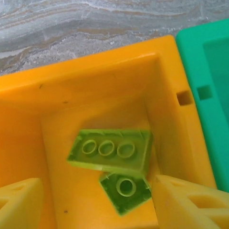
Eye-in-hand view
For this image, determine the depth of the green bin located at 209,71.
A: 0.09 m
B: 0.36 m
C: 0.18 m
Answer:
A
Is my end effector aligned on the green bin located at 209,71 inside 0.031 m?
A: No
B: Yes
Answer:
A
